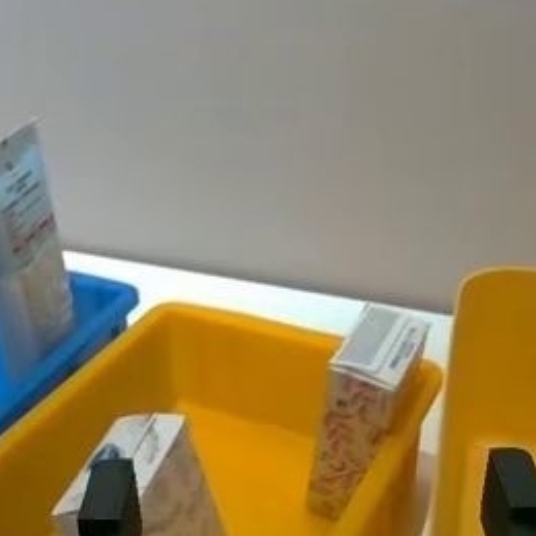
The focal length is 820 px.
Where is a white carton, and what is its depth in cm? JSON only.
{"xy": [374, 361], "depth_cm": 37.9}
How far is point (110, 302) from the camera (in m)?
0.514
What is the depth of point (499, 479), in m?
0.171
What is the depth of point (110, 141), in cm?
65.5
